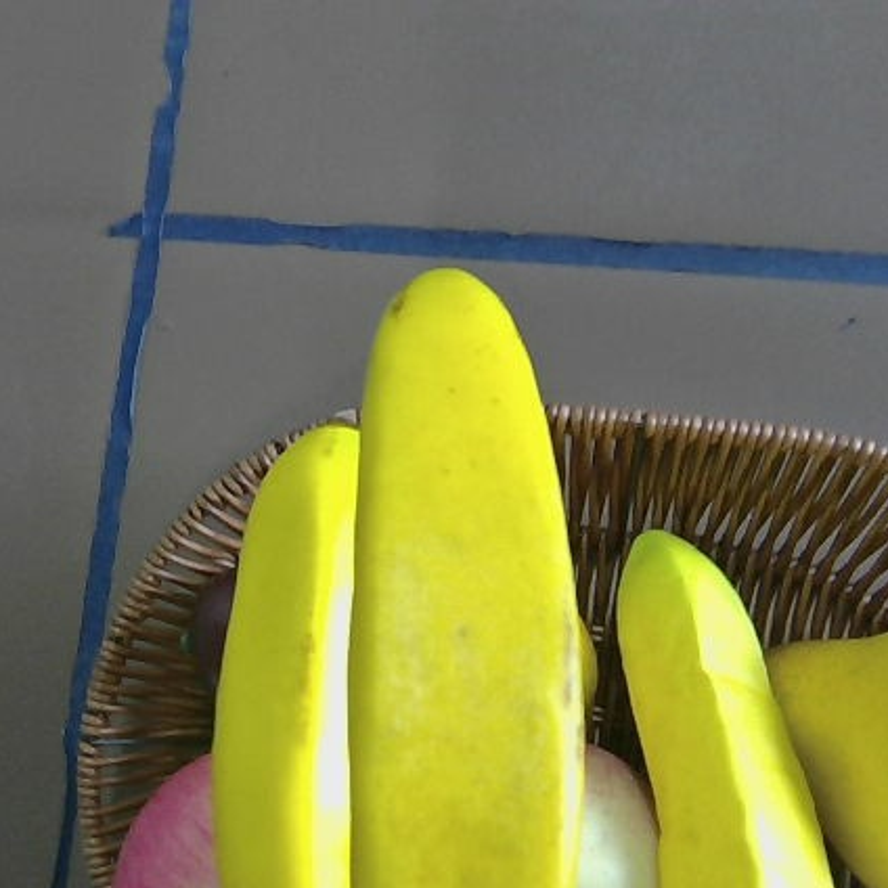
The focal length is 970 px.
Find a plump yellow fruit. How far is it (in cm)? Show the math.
Pixel: (746, 880)
Edges: (651, 778), (797, 760)
Span in pixels = sqrt((797 - 651)^2 + (778 - 760)^2) = 147 px
True span: about 3.6 cm
Distance from the camera = focal length * true span / span in pixels = 970 * 3.6 / 147 = 23.8 cm
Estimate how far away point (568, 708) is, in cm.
10.7
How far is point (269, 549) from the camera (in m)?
0.20
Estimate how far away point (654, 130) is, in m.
0.32
